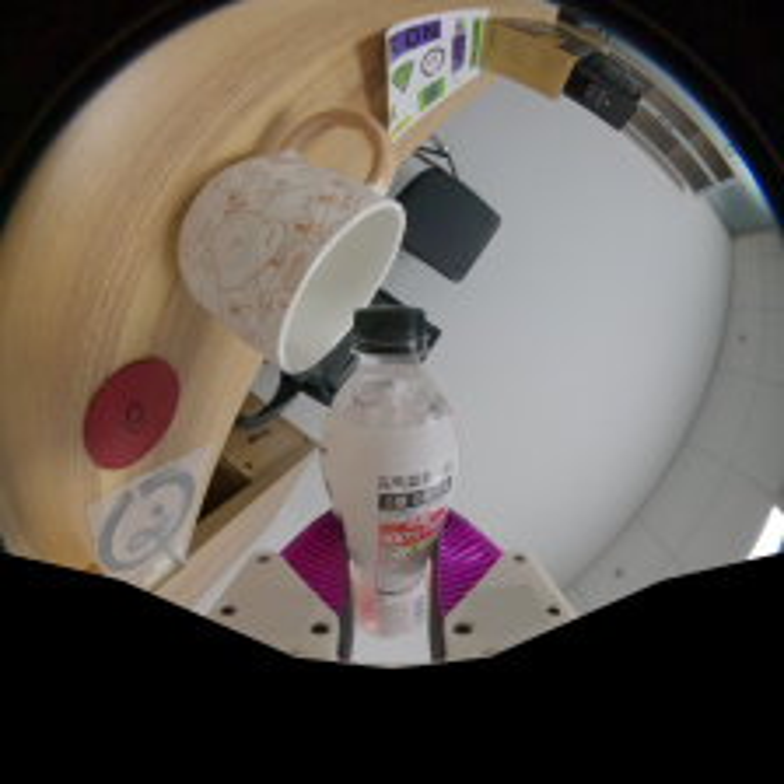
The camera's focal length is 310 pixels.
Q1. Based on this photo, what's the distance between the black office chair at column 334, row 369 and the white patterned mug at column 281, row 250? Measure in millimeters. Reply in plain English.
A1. My estimate is 784 mm.

